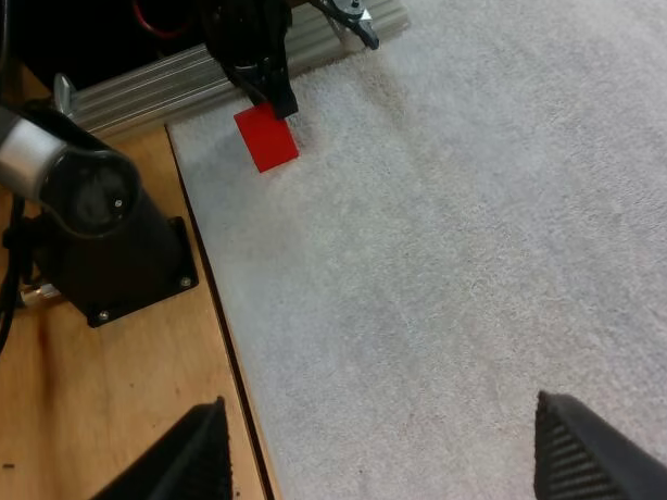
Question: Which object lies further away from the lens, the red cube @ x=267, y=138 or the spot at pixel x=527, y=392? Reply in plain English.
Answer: Looking at the red cube @ x=267, y=138 and the spot at pixel x=527, y=392, the one further back is the red cube @ x=267, y=138.

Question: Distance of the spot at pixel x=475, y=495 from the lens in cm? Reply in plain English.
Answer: The distance between the camera and the spot at pixel x=475, y=495 comes out to 39.1cm.

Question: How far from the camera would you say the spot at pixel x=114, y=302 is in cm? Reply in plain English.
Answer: The depth at the spot at pixel x=114, y=302 is 52.6cm.

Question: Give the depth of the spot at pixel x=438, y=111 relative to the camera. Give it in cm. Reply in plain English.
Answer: The spot at pixel x=438, y=111 is at a depth of 58.5cm.

